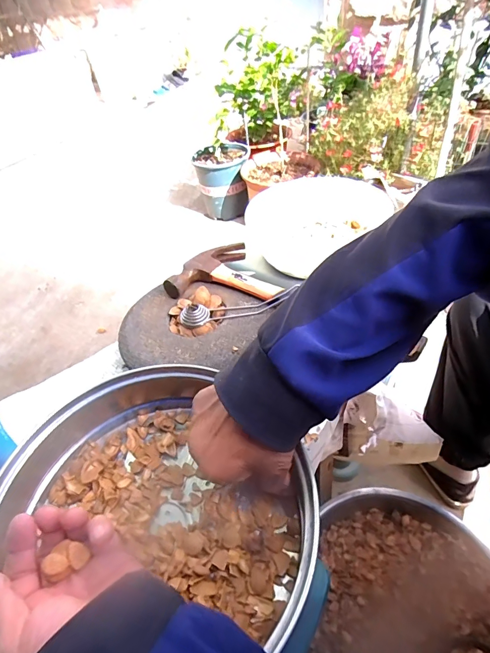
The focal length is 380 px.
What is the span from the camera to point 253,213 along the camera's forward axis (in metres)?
1.567

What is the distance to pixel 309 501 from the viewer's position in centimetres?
30.4

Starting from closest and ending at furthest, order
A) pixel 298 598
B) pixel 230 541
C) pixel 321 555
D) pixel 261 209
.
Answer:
pixel 298 598 → pixel 230 541 → pixel 321 555 → pixel 261 209

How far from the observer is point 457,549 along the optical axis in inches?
25.11

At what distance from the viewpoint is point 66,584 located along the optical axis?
0.253 meters

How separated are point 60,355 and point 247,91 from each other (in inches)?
45.69

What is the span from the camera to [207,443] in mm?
300

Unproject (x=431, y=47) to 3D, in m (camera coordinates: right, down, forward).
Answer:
(0.923, -1.383, 1.861)

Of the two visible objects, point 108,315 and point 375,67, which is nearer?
point 108,315

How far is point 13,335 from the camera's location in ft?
4.085

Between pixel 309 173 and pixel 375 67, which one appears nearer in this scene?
pixel 309 173

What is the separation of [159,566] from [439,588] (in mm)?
515

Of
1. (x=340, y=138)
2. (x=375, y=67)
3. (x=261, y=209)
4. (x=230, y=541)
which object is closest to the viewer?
(x=230, y=541)

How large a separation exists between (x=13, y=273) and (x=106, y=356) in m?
1.161

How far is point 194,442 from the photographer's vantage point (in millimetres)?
307

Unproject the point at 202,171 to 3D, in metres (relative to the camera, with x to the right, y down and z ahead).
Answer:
(-0.170, -0.628, 1.517)

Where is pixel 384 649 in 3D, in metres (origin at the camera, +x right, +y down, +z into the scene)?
(0.203, 0.469, 0.546)

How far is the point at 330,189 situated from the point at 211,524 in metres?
1.249

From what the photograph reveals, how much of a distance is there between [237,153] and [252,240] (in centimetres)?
35.8

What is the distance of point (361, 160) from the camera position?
4.023 ft

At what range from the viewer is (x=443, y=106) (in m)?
1.167

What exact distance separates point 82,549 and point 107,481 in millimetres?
115
